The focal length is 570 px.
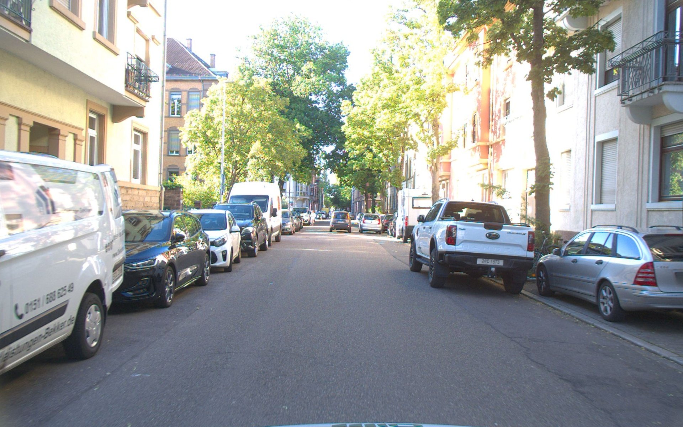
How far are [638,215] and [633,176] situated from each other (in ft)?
3.46

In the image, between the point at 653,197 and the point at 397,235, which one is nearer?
the point at 653,197

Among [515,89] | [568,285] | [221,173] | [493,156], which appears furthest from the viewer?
[221,173]

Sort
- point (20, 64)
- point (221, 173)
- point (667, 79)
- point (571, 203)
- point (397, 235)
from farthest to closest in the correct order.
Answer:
point (221, 173) → point (397, 235) → point (571, 203) → point (667, 79) → point (20, 64)

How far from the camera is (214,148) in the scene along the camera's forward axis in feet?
140

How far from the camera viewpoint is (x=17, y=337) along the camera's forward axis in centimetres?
431

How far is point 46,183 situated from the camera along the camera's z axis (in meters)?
5.14

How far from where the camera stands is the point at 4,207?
4.35 metres

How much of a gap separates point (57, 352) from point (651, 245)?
7920 millimetres

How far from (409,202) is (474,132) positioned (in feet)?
17.3

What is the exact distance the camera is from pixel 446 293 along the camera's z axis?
11083 mm

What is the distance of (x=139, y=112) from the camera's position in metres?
17.9

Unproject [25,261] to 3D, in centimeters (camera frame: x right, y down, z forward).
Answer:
(-256, 39, 458)

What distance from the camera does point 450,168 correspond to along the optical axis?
39545 millimetres

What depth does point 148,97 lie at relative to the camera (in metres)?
21.1

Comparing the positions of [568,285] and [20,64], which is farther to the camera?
[20,64]

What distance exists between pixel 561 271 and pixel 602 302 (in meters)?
1.70

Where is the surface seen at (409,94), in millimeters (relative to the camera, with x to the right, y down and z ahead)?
(2885, -5063, 26458)

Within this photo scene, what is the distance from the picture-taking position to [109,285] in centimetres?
639

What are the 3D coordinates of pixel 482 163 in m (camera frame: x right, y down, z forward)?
(7.01, -2.32, 29.77)

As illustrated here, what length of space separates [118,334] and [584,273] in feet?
24.7

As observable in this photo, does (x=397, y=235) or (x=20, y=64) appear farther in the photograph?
(x=397, y=235)

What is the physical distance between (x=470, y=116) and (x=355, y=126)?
36.8 ft
